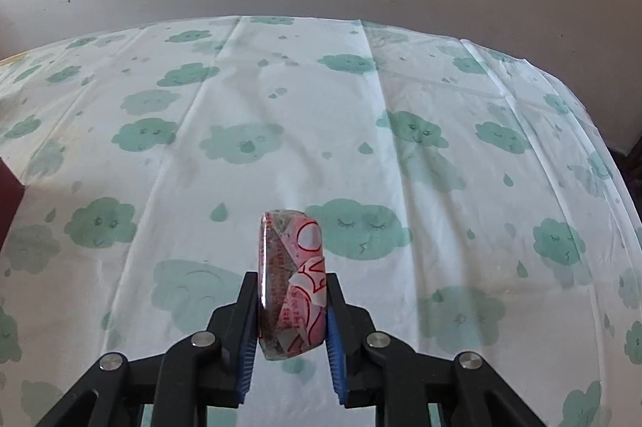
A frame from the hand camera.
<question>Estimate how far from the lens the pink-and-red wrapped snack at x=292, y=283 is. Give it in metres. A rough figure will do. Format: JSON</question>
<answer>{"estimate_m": 0.10}</answer>
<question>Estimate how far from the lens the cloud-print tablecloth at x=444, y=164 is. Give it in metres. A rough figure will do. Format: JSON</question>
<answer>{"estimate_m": 0.23}</answer>
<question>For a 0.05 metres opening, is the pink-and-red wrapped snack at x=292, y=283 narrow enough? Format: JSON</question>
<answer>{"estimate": true}</answer>
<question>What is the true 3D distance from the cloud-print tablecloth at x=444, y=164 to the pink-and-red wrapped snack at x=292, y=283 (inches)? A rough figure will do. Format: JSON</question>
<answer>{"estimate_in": 7}</answer>
